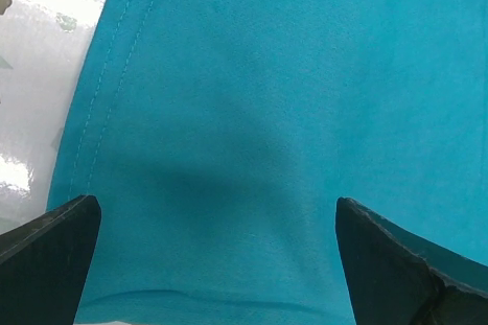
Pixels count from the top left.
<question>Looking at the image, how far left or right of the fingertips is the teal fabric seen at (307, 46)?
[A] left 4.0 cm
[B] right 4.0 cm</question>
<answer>[B] right 4.0 cm</answer>
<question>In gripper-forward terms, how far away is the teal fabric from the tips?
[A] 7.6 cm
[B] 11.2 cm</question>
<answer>[A] 7.6 cm</answer>
